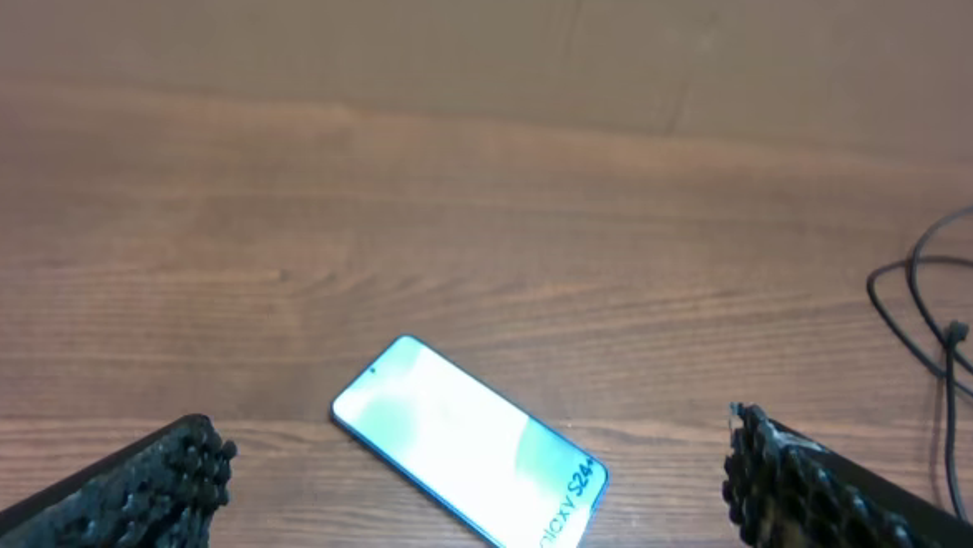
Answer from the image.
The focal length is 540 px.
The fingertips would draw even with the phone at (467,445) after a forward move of 161 mm.
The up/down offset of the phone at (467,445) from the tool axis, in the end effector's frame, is 168 mm down.
